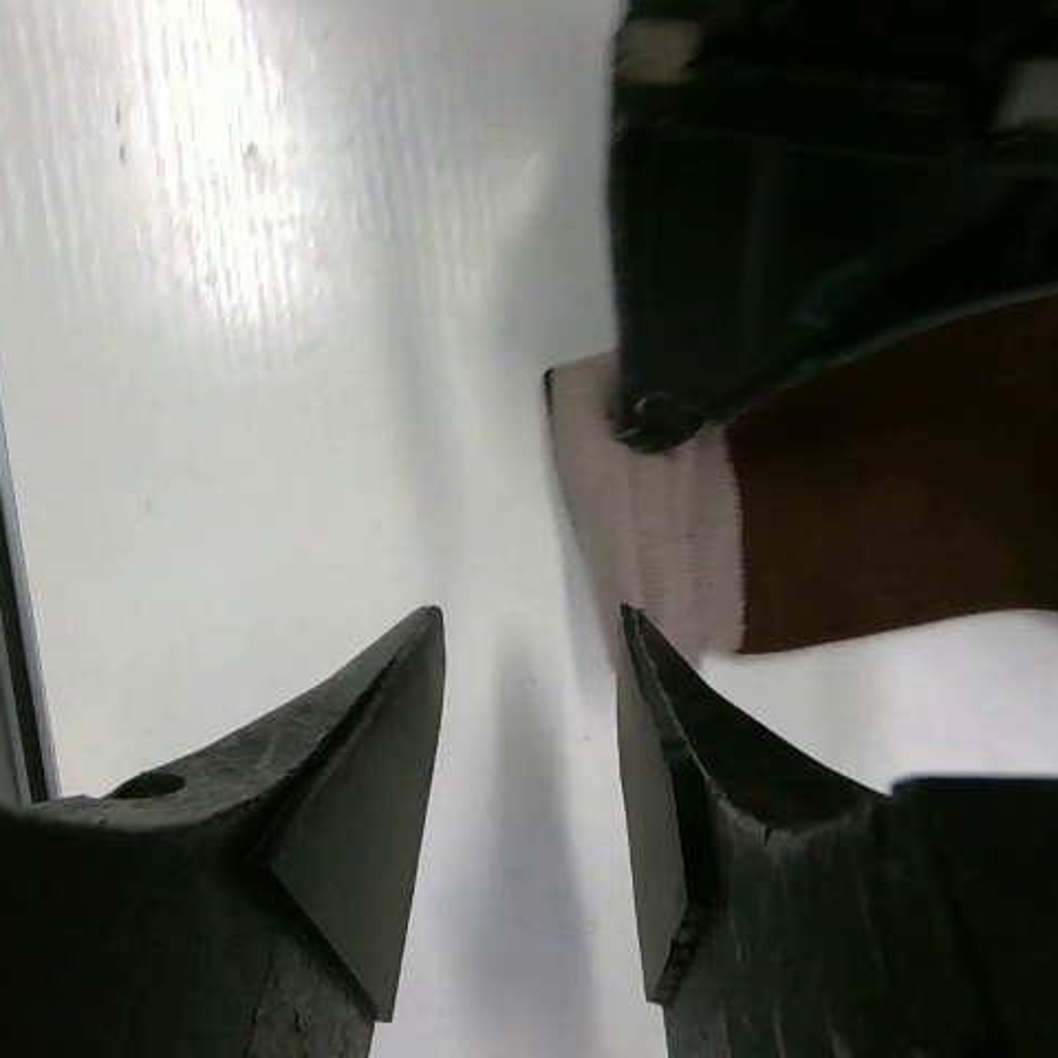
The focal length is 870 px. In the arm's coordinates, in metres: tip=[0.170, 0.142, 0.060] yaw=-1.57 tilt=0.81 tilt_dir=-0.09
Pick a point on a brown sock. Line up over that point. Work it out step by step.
Brown sock: pixel (1037, 452)
Where the gripper would land: (514, 587)
Gap right in the picture ≈ 0.127 m
Gap up in the picture ≈ 0.033 m
Picture right, in the arm's axes = (cos(yaw), sin(yaw)) = (cos(-1.57), sin(-1.57)) = (0.001, -1.000)
Picture up, in the arm's axes = (-sin(yaw), cos(yaw)) = (1.000, 0.001)
Move = gap right × picture right + gap up × picture up = 0.127 × (0.001, -1.000) + 0.033 × (1.000, 0.001) = (0.033, -0.127) m
Goal = tip + move = (0.170, 0.142) + (0.033, -0.127) = (0.203, 0.015) m
Distance to move = √(0.033² + (-0.127)²) = 0.131 m
Lined up to begin with (within 0.02 m)? 0.131 ≥ 0.02, so no
